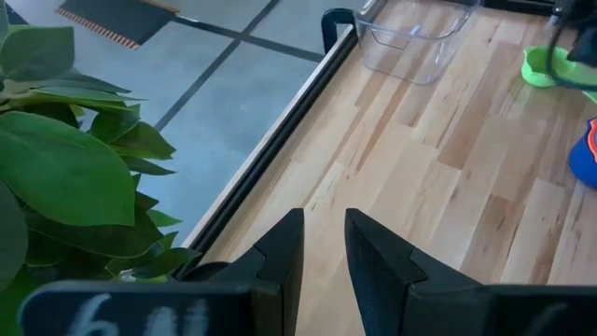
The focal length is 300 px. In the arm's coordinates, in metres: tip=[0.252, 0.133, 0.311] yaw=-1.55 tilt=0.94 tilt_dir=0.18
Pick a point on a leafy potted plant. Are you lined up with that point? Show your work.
Leafy potted plant: at (81, 223)
Spot straight below the gripper: (366, 324)
Error right in the picture: about -0.068 m
Error up in the picture: about -0.009 m, ignoring height (the point only appears above the landing spot because of the viewpoint)
Picture right, in the arm's axes = (cos(yaw), sin(yaw)) = (cos(-1.55), sin(-1.55)) = (0.021, -1.000)
Picture up, in the arm's axes = (-sin(yaw), cos(yaw)) = (1.000, 0.021)
Move = error right * picture right + error up * picture up = -0.068 * (0.021, -1.000) + (-0.009) * (1.000, 0.021) = (-0.010, 0.068) m
New position = tip + move = (0.252, 0.133) + (-0.010, 0.068) = (0.242, 0.201) m
Length of the move = sqrt((-0.010)^2 + 0.068^2) = 0.069 m
Lined up (within 0.02 m)? 0.069 >= 0.02, so no
